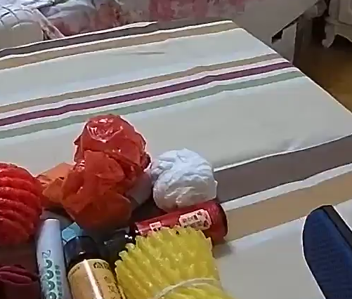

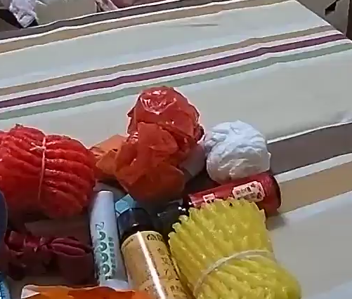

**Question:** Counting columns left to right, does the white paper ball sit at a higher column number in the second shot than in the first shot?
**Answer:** yes

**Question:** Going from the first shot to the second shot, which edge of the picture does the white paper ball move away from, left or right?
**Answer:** left

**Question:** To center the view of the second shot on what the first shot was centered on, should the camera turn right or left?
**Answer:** right

